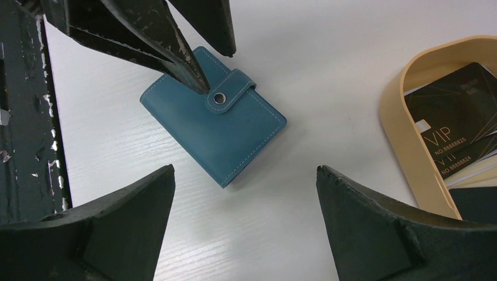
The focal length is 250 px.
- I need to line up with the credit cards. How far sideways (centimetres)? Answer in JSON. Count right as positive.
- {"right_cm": 15.6}
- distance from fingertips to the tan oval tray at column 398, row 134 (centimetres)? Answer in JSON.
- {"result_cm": 12.4}
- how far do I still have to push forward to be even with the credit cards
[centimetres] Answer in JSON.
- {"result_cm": 5.3}
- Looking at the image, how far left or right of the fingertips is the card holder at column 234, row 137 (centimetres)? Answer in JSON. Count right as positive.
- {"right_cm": -0.8}
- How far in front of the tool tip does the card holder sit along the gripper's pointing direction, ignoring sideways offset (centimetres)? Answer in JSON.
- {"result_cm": 4.7}
